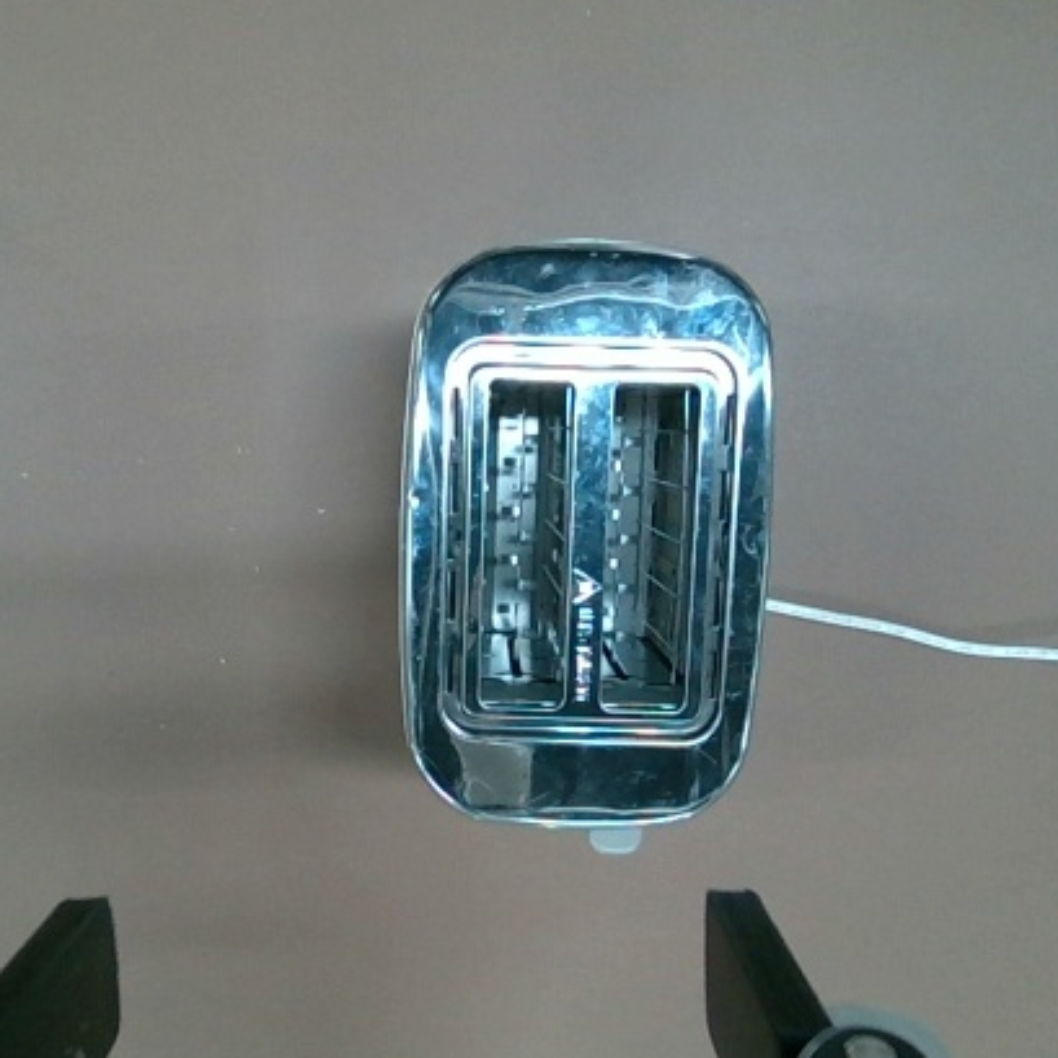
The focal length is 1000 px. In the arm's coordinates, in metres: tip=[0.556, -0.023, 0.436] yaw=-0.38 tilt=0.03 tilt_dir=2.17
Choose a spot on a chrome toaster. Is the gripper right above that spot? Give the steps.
Chrome toaster: at (591, 570)
Going straight down, the gripper lands at: (460, 626)
Offset right in the picture ~ 0.055 m
Offset up in the picture ~ 0.024 m
Picture right, in the arm's axes = (cos(yaw), sin(yaw)) = (cos(-0.38), sin(-0.38)) = (0.929, -0.371)
Picture up, in the arm's axes = (-sin(yaw), cos(yaw)) = (0.371, 0.929)
Move = offset right * picture right + offset up * picture up = 0.055 * (0.929, -0.371) + 0.024 * (0.371, 0.929) = (0.060, 0.002) m
New position = tip + move = (0.556, -0.023) + (0.060, 0.002) = (0.616, -0.021) m
Length of the move = sqrt(0.060**2 + 0.002**2) = 0.060 m
Lined up (within 0.02 m)? 0.060 >= 0.02, so no
